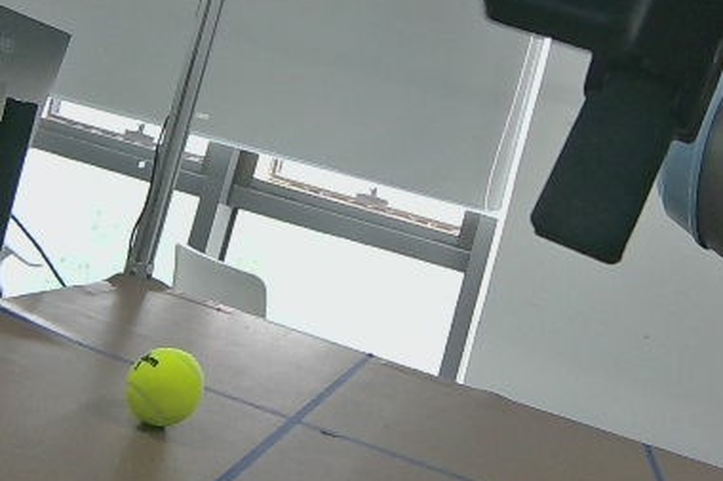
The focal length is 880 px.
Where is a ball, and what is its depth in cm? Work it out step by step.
Pixel: (164, 392)
Edges: (164, 348), (164, 424)
Apparent size = 424 − 348 = 76 px
Physical size ≈ 6.4 cm
Depth = focal length × physical size / apparent size = 880 × 6.4 / 76 = 74.1 cm
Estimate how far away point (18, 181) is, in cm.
114.4
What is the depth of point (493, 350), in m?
2.341
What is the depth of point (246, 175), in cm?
284.5
